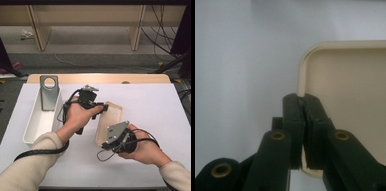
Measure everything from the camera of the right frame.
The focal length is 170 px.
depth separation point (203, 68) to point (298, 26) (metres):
0.042
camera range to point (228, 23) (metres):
0.221
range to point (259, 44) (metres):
0.218
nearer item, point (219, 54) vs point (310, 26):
point (219, 54)
